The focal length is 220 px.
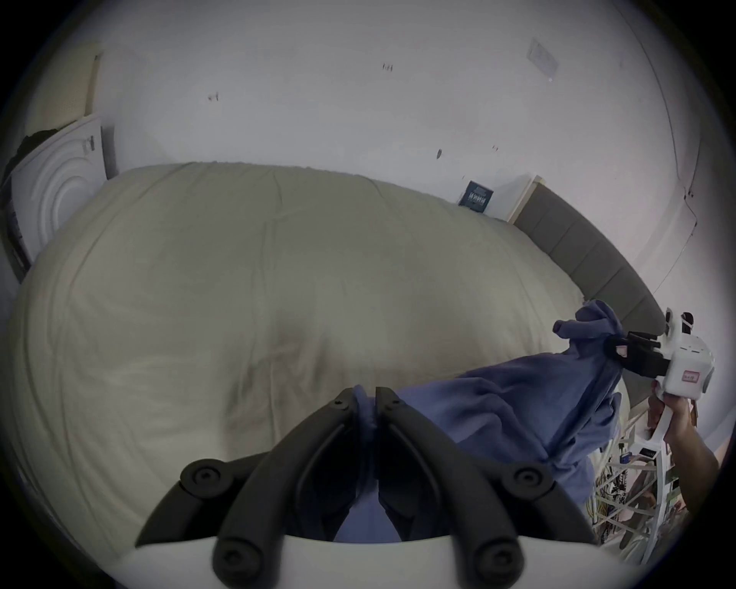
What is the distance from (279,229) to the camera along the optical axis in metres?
0.39

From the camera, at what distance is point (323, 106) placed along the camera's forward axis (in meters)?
0.60

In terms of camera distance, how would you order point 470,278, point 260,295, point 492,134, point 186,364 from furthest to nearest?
point 492,134 → point 470,278 → point 260,295 → point 186,364

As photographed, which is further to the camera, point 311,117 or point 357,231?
point 311,117

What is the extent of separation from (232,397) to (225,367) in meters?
0.04

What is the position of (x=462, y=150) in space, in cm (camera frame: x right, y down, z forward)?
(43.2, -66.3, 79.6)

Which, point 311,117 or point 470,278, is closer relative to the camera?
point 470,278

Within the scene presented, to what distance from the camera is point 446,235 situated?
593mm

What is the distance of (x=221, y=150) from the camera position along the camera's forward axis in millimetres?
626

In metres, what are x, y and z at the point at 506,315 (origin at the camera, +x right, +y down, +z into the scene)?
(0.309, 0.045, 0.423)

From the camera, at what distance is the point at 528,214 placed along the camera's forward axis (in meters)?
0.92

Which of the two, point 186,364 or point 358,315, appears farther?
point 358,315

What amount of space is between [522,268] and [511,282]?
158 millimetres

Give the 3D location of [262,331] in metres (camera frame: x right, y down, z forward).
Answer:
(-0.132, 0.044, 0.248)

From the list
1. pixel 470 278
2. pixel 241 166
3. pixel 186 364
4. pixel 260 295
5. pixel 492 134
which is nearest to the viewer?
pixel 186 364

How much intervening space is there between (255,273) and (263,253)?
1.99 inches

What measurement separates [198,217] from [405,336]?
46.8 cm

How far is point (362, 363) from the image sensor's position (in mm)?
261

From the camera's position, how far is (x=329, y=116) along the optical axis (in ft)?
2.09

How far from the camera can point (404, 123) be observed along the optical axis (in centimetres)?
69.2

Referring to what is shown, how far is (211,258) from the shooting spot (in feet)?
0.96

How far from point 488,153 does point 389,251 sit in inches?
34.63

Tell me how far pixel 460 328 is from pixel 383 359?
16.3 cm
